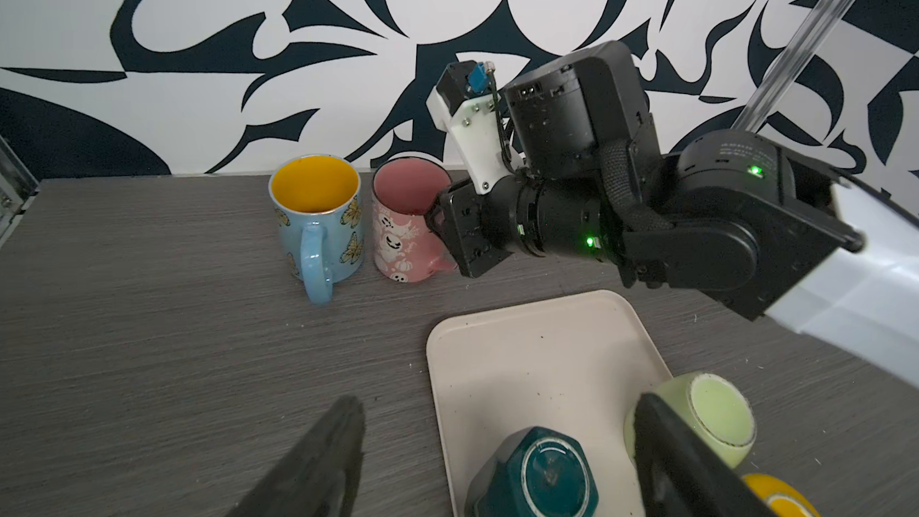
> Next target the upside-down teal mug near (536, 480): what gripper-frame move gets the fingertips there? Write numbers in words.
Three centimetres right, seventeen centimetres down, eight centimetres forward
> I want to know how far the upside-down light green mug near (712, 417) is from the camera. Write numbers in words.
Thirty centimetres
